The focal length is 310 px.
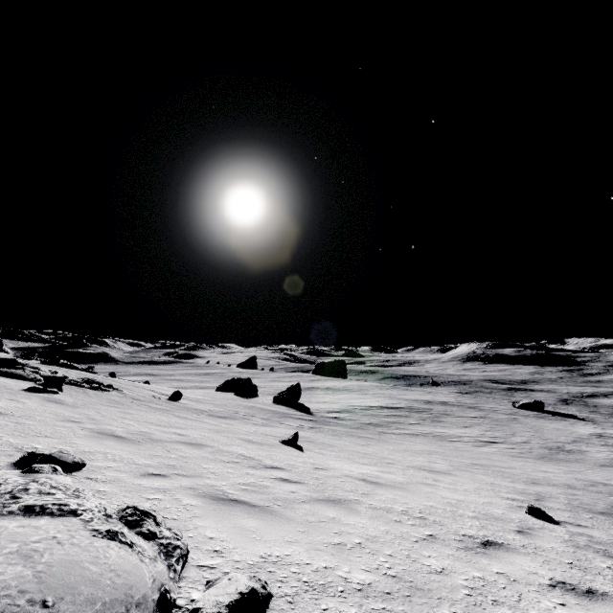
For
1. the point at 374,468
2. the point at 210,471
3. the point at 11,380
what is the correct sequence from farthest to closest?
the point at 11,380
the point at 374,468
the point at 210,471

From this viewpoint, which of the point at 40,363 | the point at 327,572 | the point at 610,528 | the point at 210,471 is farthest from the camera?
the point at 40,363

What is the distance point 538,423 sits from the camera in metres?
26.1

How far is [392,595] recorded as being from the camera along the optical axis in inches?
97.3

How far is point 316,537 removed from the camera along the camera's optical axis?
336cm

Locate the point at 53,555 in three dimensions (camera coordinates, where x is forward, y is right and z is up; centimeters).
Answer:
(157, -130, -127)

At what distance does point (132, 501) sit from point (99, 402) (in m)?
9.56

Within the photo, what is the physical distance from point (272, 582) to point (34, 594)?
1.60 m

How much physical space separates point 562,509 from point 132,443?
1018 cm

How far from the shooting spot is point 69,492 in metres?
2.65

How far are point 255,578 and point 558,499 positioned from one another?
10207 millimetres

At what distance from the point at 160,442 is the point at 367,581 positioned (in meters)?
5.92

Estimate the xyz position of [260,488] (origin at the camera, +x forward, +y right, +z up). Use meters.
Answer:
(4.98, -0.75, -2.95)

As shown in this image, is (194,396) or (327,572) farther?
(194,396)

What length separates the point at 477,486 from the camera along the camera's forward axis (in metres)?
8.86

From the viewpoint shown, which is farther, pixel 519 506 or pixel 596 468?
pixel 596 468

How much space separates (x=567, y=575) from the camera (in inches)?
140

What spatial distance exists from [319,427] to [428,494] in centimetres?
1131

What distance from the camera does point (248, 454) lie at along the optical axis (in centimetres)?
768

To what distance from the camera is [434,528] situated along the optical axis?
14.6 feet

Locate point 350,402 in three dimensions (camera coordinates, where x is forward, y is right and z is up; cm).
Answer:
(3384, 481, -1063)

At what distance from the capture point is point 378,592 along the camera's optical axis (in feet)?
8.12

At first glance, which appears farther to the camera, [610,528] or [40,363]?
[40,363]
